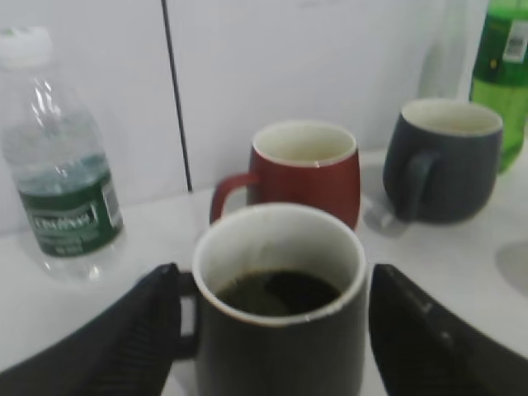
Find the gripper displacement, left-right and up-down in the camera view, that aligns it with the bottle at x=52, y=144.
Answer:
Left 135 millimetres, up 7 millimetres
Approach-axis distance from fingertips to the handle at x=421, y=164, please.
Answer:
About 188 millimetres
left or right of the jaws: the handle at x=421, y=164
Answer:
Right
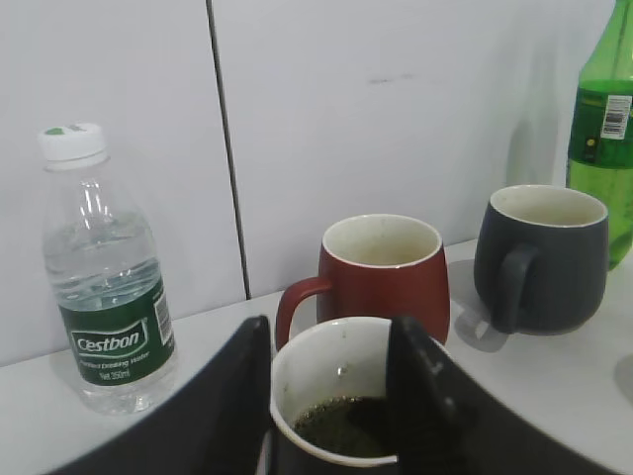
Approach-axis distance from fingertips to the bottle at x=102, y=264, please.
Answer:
About 145 millimetres
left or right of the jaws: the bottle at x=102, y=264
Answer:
Left
